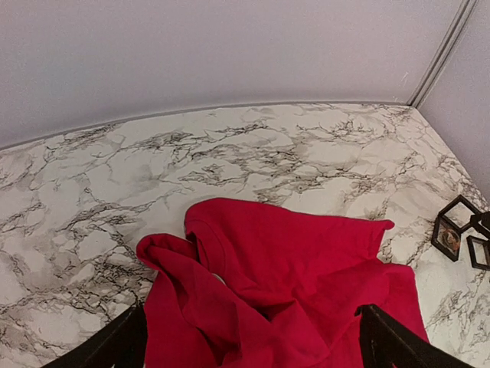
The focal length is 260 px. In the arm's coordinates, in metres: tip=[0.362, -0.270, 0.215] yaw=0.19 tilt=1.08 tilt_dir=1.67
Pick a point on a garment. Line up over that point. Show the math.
Garment: pixel (298, 272)
Where the gripper would land: (225, 343)
Offset right in the picture: about 0.092 m
Offset up in the picture: about 0.089 m
Picture right, in the arm's axes = (cos(yaw), sin(yaw)) = (cos(0.19), sin(0.19)) = (0.982, 0.189)
Picture up, in the arm's axes = (-sin(yaw), cos(yaw)) = (-0.189, 0.982)
Move = offset right * picture right + offset up * picture up = 0.092 * (0.982, 0.189) + 0.089 * (-0.189, 0.982) = (0.074, 0.105) m
Goal = tip + move = (0.362, -0.270) + (0.074, 0.105) = (0.436, -0.165) m
Length of the move = sqrt(0.074^2 + 0.105^2) = 0.128 m
Lined up before the move (within 0.02 m)? 0.128 >= 0.02, so no
